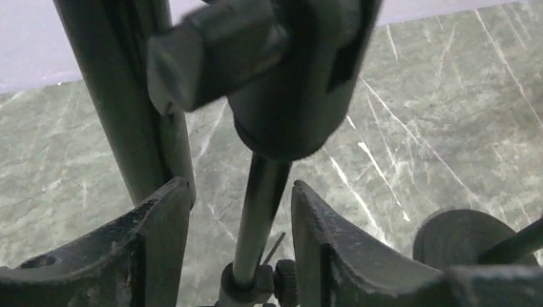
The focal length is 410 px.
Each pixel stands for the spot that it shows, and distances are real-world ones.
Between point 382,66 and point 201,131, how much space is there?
23.7 centimetres

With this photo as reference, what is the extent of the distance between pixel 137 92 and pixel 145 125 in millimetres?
18

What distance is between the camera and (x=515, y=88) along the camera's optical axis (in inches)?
20.09

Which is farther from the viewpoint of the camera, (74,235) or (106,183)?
(106,183)

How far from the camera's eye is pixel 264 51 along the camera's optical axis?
0.077 meters

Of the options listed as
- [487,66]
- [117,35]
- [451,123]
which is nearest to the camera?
[117,35]

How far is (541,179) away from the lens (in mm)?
439

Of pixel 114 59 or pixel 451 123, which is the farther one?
pixel 451 123

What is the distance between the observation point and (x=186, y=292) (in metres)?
0.112

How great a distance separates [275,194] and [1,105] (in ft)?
1.284

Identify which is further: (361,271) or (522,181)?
(522,181)

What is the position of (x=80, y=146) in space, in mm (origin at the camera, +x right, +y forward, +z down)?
(-183, 387, -7)

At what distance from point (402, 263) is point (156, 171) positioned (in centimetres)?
13.5

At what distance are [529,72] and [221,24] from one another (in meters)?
0.572

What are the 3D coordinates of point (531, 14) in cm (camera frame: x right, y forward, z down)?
(37.7, 60.0, -20.2)

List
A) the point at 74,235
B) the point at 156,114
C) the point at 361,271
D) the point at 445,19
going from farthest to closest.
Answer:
the point at 445,19, the point at 74,235, the point at 156,114, the point at 361,271

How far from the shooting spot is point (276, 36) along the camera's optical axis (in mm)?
77

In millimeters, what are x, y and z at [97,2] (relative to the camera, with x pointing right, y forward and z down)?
(-51, 118, -45)

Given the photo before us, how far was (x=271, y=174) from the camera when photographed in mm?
116

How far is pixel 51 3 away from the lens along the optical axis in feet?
1.188

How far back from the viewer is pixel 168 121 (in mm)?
169

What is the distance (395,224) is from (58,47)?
0.370m

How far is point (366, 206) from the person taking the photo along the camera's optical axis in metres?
0.394
